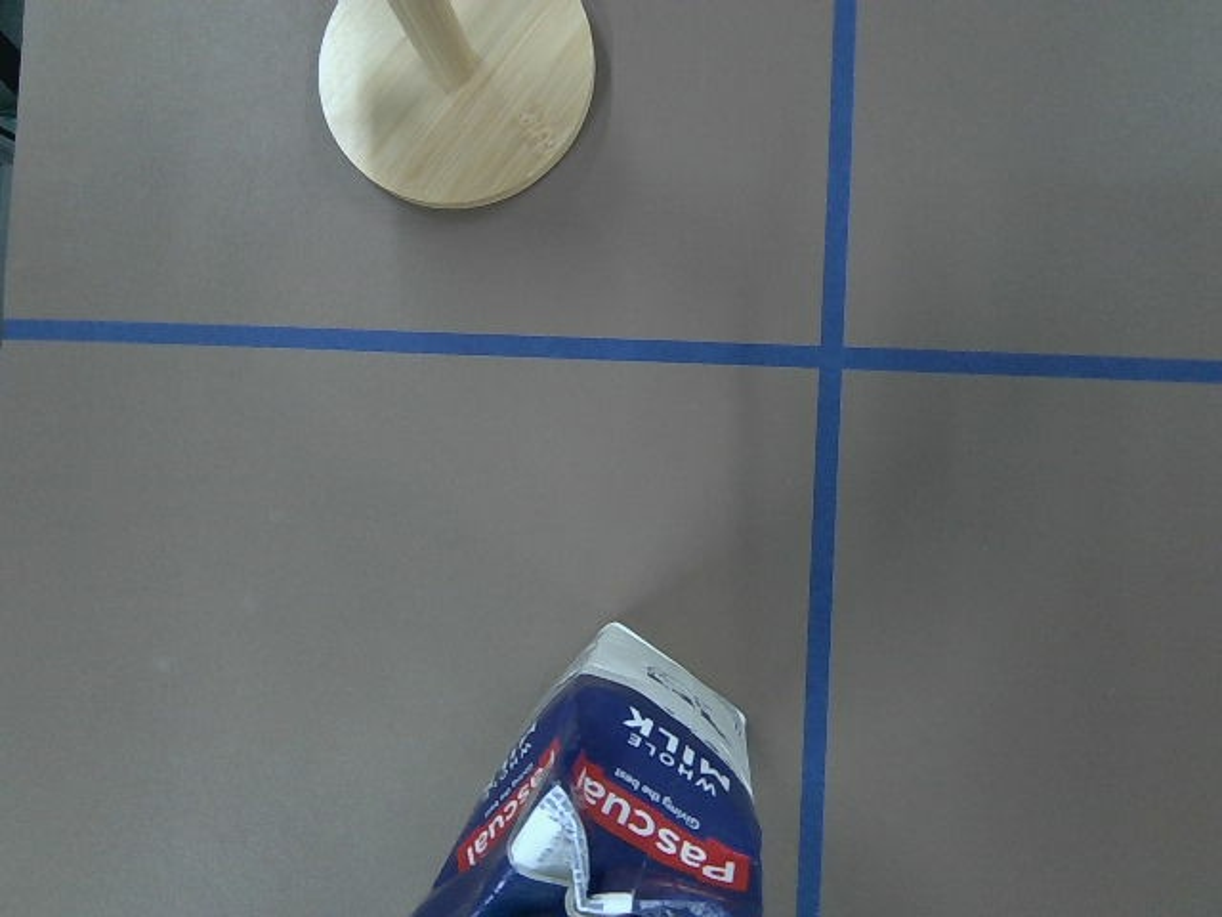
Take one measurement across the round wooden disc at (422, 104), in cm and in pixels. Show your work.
Real size ~ 12.1 cm
Opposite edges: (323, 104), (589, 104)
Apparent size = 589 - 323 = 266 px
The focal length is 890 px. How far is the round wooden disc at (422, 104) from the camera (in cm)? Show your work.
Depth = focal length * real size / apparent size = 890 * 12.1 / 266 = 40.5 cm
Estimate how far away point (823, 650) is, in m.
0.390
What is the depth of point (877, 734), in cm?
38.7
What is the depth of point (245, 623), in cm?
41.2
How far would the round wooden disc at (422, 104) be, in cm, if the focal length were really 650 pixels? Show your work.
Depth = focal length * real size / apparent size = 650 * 12.1 / 266 = 29.6 cm
